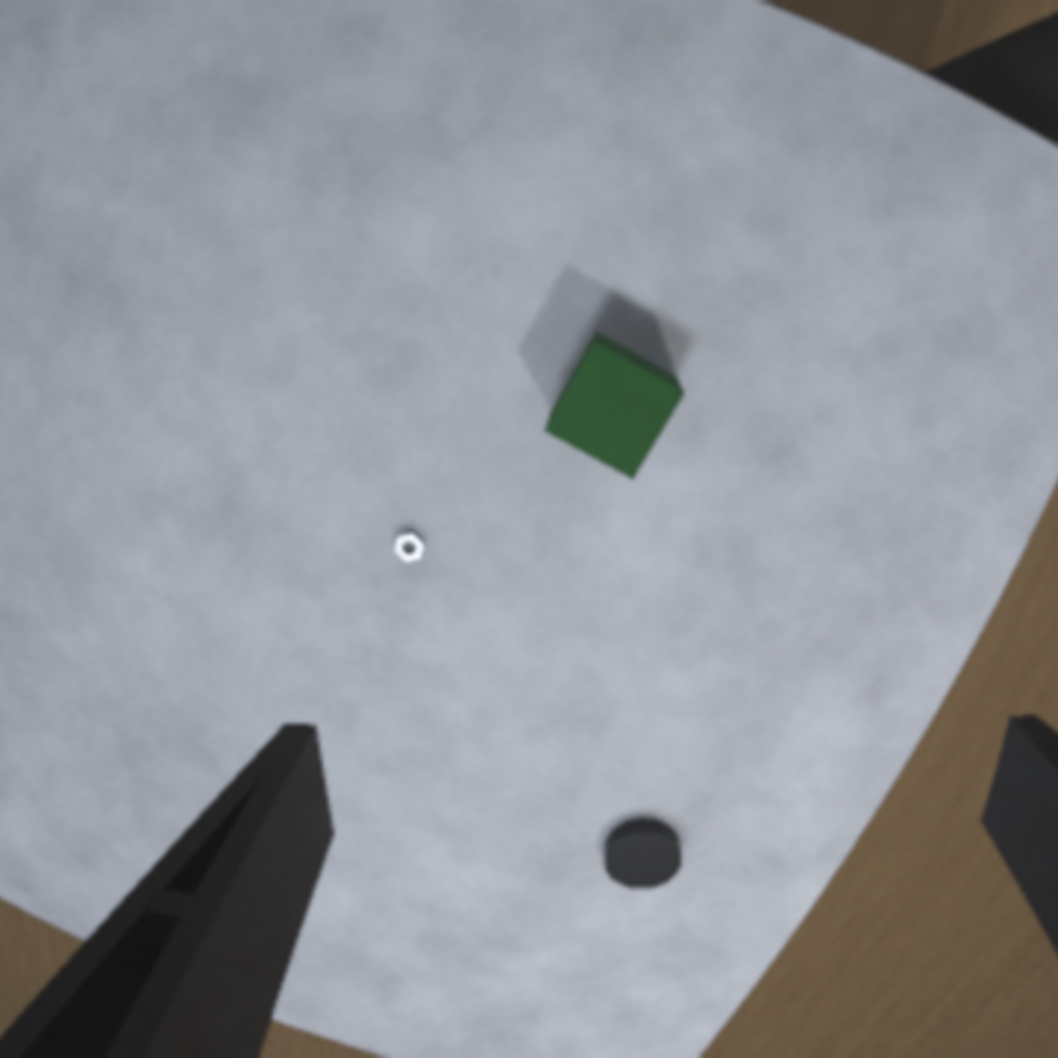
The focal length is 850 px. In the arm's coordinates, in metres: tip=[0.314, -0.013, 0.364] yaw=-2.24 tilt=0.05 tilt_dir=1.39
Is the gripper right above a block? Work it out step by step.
Block: pixel (615, 407)
Where the gripper would land: (623, 343)
Gap right in the image ≈ -0.005 m
Gap up in the image ≈ -0.022 m
Image right, in the arm's axes = (cos(yaw), sin(yaw)) = (cos(-2.24), sin(-2.24)) = (-0.620, -0.784)
Image up, in the arm's axes = (-sin(yaw), cos(yaw)) = (0.784, -0.620)
Move = gap right × image right + gap up × image up = -0.005 × (-0.620, -0.784) + (-0.022) × (0.784, -0.620) = (-0.014, 0.018) m
Target = tip + move = (0.314, -0.013) + (-0.014, 0.018) = (0.300, 0.005) m
Length of the move = √((-0.014)² + 0.018²) = 0.023 m
Lined up (within 0.02 m)? 0.023 ≥ 0.02, so no
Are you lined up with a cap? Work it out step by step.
Cap: pixel (642, 853)
Where the gripper would land: (623, 343)
Gap right in the image ≈ 0.019 m
Gap up in the image ≈ -0.292 m
Image right, in the arm's axes = (cos(yaw), sin(yaw)) = (cos(-2.24), sin(-2.24)) = (-0.620, -0.784)
Image up, in the arm's axes = (-sin(yaw), cos(yaw)) = (0.784, -0.620)
Move = gap right × image right + gap up × image up = 0.019 × (-0.620, -0.784) + (-0.292) × (0.784, -0.620) = (-0.241, 0.166) m
Target = tip + move = (0.314, -0.013) + (-0.241, 0.166) = (0.073, 0.153) m
Length of the move = √((-0.241)² + 0.166²) = 0.293 m
Lined up (within 0.02 m)? 0.293 ≥ 0.02, so no
